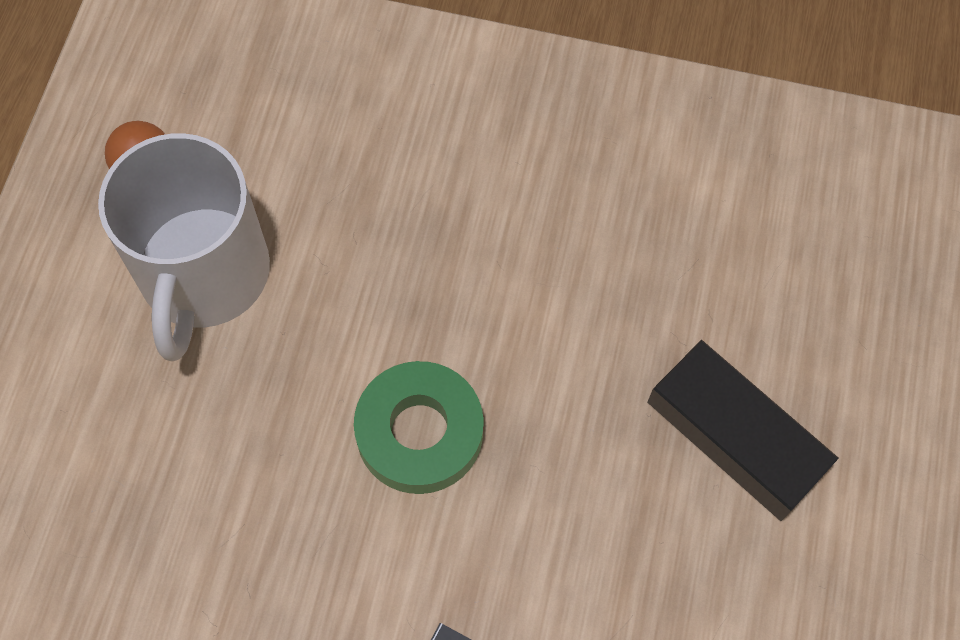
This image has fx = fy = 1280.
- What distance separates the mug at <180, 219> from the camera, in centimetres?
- About 77.2cm
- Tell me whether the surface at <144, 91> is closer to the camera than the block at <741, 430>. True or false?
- False
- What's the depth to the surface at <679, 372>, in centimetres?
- About 71.5cm
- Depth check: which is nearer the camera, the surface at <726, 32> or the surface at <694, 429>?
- The surface at <694, 429>
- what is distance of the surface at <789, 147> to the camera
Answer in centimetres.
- About 80.0cm
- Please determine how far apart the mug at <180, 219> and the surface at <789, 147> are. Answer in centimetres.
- About 37.8cm
